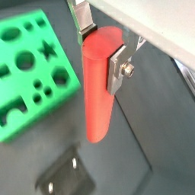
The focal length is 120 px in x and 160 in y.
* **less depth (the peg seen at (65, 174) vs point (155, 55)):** peg seen at (65, 174)
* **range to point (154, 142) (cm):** 43.1
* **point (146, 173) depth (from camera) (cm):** 43.9
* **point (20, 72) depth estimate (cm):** 31.9
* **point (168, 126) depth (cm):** 41.0
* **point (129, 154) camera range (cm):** 43.3
